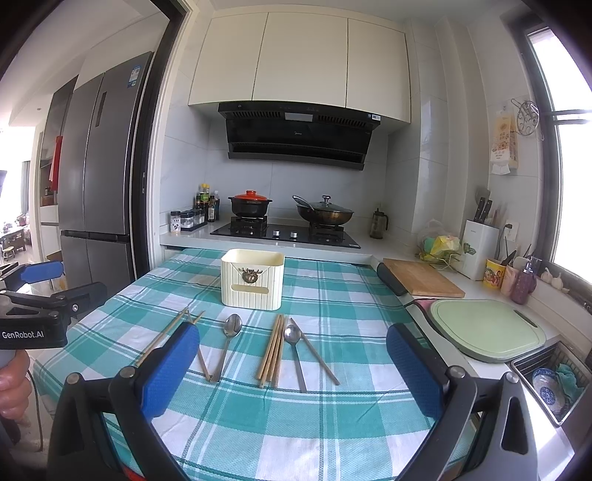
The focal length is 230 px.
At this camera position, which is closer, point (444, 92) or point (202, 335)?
point (202, 335)

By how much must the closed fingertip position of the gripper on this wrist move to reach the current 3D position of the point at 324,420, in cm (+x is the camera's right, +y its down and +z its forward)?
(4.7, 20.6, 13.9)

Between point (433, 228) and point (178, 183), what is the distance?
4.411 ft

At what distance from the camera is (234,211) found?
1208 mm

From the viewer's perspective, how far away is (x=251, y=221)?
3.999 ft

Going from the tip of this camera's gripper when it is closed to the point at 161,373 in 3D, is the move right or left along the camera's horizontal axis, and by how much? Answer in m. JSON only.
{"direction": "left", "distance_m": 0.054}

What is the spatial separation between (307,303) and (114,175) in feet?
3.649

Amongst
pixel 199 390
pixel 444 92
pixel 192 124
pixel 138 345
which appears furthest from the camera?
pixel 192 124

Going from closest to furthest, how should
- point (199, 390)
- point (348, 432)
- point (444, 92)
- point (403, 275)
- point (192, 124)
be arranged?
point (348, 432) → point (199, 390) → point (403, 275) → point (444, 92) → point (192, 124)

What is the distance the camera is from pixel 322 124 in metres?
1.149

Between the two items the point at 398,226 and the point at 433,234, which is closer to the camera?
the point at 433,234

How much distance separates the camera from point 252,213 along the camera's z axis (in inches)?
47.13

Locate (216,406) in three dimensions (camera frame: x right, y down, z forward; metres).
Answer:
(-0.113, 0.225, 0.274)

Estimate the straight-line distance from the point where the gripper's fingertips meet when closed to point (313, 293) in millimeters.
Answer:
568

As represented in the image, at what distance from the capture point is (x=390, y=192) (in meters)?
1.312

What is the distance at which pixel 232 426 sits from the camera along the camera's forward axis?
244 millimetres

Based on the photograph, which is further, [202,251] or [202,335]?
[202,251]

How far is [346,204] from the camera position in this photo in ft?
4.812

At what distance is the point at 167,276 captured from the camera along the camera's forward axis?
68.4 centimetres

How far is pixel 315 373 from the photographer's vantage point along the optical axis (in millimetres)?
371

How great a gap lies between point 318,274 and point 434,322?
1.583 ft

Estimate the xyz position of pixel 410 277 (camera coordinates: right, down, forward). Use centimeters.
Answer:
(38.5, 7.0, 66.6)

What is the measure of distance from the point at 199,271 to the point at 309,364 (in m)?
0.540

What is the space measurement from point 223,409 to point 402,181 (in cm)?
130.3

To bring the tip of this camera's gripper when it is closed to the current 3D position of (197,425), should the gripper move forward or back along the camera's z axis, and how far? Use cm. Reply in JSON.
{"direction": "forward", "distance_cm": 10.2}

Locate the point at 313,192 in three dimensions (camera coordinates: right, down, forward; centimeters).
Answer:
(14.1, -42.1, 145.8)

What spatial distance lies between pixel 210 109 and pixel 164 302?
44.67 inches
